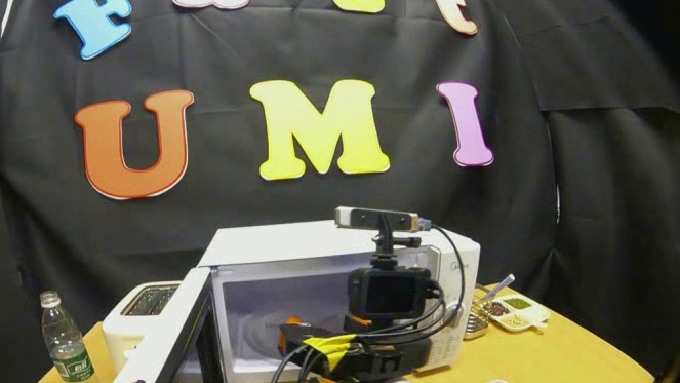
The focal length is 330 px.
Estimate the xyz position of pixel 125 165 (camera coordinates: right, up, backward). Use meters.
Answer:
(-0.484, 0.086, -0.640)

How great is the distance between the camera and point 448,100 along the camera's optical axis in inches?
35.96

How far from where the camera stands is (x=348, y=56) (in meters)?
0.856

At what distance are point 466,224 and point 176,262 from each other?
0.792 meters

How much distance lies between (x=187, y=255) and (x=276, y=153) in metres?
0.347

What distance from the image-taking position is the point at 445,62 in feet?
3.084

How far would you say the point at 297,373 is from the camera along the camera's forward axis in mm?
411

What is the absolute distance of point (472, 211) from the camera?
36.37 inches

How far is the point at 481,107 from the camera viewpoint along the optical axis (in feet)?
3.112

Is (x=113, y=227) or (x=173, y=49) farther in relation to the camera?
(x=173, y=49)

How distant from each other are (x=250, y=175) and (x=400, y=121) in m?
0.438

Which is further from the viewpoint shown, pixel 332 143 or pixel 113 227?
pixel 332 143

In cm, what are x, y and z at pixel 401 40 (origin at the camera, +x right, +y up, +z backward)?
(22.4, 52.0, -90.4)

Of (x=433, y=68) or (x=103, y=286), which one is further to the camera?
(x=433, y=68)

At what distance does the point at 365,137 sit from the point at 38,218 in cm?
86.2

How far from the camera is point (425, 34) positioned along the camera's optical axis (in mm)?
922

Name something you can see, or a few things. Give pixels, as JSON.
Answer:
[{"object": "table", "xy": [587, 359]}, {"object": "door", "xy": [176, 380]}]

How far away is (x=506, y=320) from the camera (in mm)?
593
